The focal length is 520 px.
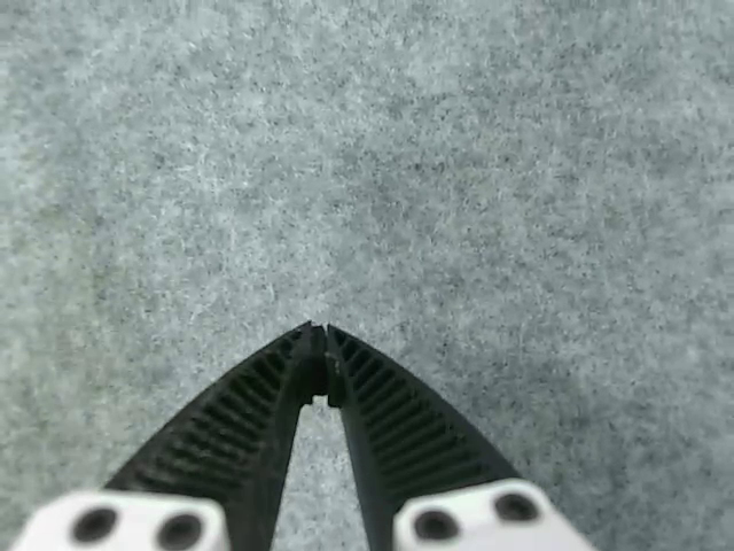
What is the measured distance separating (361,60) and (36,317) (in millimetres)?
118

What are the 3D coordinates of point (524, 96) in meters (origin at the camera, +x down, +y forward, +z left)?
(-0.048, 0.146, -0.046)

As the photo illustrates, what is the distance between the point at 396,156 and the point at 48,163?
98 millimetres

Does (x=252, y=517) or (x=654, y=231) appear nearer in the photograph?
(x=252, y=517)

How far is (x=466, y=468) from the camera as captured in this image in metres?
0.087

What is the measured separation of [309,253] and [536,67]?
82 mm

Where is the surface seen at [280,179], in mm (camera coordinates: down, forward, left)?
(-25, 147, 22)

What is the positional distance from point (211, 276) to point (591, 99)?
4.61 inches

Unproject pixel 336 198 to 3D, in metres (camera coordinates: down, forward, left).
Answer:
(-0.020, 0.147, 0.007)

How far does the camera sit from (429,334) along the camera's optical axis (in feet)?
0.482

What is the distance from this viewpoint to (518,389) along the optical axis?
0.147 metres

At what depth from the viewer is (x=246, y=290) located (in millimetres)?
147

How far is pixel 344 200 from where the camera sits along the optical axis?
14.7 centimetres

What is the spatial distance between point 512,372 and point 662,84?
9.0cm

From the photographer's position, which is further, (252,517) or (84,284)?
(84,284)

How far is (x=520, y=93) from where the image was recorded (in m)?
0.146

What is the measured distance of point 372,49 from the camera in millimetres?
146

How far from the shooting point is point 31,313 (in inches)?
5.88

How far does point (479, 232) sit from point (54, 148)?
0.400 feet

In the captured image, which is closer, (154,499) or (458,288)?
(154,499)

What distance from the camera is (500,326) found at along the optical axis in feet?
0.481
